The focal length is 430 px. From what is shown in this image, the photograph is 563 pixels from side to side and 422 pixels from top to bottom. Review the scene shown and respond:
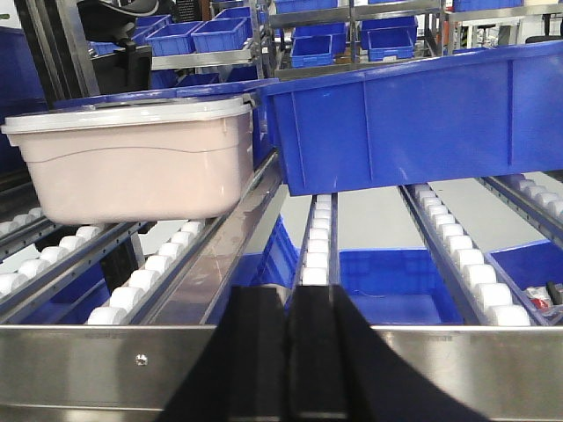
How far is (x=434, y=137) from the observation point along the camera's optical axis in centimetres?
60.8

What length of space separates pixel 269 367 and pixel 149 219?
1.716 ft

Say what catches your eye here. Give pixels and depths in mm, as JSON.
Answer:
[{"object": "big blue crate", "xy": [422, 115], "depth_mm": 601}, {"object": "white bin", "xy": [142, 158], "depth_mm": 540}]

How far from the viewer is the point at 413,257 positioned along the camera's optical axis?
3.853 feet

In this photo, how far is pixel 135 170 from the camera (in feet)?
1.80

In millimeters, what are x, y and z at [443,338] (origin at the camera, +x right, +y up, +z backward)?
(97, -86, -266)

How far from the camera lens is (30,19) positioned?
89.2 centimetres

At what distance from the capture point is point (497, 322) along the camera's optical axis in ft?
0.94

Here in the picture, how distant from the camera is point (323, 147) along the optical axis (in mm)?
612

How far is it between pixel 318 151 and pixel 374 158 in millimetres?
83

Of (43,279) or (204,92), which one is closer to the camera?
(43,279)

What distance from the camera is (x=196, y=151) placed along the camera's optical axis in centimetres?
53.3

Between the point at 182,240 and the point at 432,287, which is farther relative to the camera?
the point at 432,287

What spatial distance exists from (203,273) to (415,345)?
0.19 m

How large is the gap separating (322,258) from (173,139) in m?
0.23

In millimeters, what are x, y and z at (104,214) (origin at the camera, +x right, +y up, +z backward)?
(-236, -24, -584)

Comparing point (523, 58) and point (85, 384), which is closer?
point (85, 384)

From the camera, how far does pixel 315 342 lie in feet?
0.30
